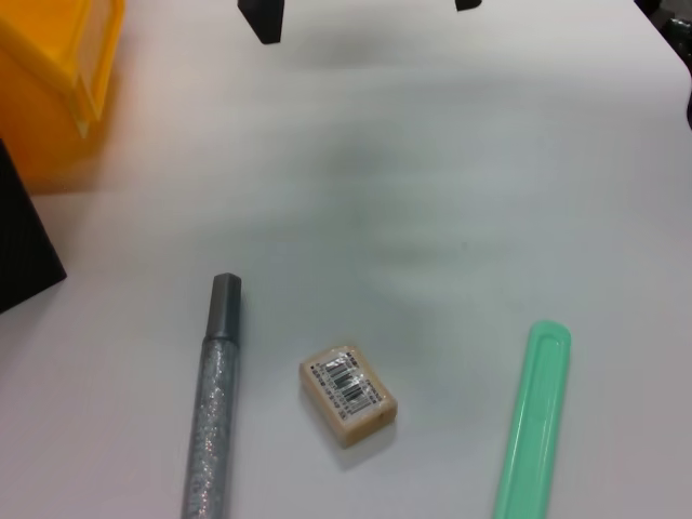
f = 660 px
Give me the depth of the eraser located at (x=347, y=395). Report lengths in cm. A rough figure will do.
23
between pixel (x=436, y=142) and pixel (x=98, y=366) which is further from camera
pixel (x=436, y=142)
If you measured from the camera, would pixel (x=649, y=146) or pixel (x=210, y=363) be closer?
pixel (x=210, y=363)
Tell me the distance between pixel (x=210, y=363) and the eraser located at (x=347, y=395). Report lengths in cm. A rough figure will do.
5
